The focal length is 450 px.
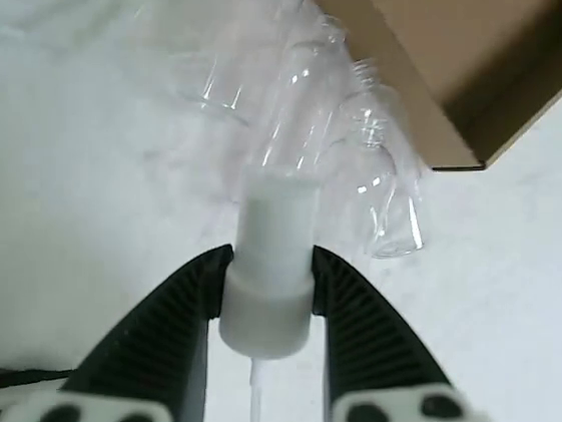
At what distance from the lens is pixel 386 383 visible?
3.38 inches

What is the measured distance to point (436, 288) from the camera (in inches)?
12.39

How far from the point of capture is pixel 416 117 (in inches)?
10.57

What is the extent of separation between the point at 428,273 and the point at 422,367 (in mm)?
234

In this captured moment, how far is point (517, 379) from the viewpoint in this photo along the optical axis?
341 mm

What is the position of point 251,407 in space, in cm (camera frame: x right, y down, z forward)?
(-1.8, 12.5, 28.8)

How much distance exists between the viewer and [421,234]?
301 millimetres

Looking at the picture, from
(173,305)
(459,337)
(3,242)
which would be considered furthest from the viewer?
(459,337)

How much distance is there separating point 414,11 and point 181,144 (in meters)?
0.164

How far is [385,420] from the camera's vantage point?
0.075 meters

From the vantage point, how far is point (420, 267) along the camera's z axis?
0.307m

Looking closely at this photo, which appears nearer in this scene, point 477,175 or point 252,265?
point 252,265

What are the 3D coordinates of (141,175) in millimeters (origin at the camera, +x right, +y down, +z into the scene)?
(-75, -19, 247)

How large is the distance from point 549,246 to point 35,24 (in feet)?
1.186

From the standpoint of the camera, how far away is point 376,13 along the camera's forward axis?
232mm

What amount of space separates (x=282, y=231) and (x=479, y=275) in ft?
0.830

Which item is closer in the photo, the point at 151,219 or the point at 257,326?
the point at 257,326

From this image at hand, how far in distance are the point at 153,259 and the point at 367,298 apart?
0.557ft

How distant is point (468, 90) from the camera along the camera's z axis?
0.976 feet

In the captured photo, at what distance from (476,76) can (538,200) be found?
0.104m

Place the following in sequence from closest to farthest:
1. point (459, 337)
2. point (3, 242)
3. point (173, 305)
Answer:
point (173, 305)
point (3, 242)
point (459, 337)

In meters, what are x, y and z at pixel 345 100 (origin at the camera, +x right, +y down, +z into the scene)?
(0.038, -0.065, 0.265)

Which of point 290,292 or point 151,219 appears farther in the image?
point 151,219
